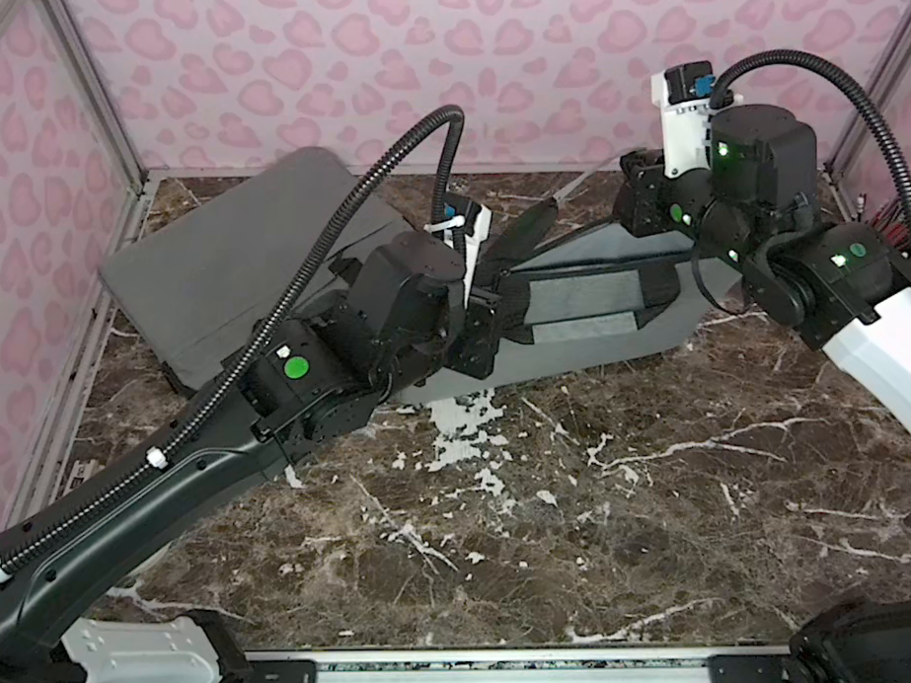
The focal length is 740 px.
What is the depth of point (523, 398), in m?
0.972
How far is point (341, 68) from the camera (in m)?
1.123
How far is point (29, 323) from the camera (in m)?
0.992
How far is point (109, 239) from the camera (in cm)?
121.3
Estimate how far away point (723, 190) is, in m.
0.545
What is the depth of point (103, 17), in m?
1.053
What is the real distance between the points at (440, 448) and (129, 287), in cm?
50.1
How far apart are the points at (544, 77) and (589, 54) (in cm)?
7.6
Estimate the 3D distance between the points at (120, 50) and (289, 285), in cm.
80.3
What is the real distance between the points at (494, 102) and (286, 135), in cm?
35.0
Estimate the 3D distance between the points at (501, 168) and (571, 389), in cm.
42.8
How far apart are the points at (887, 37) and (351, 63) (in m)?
0.792
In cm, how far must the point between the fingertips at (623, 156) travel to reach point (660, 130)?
10.5
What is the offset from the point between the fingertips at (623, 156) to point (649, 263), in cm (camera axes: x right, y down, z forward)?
2.9, 10.6, 0.8
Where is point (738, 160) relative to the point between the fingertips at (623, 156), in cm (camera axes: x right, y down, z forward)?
3.3, 2.5, -20.8
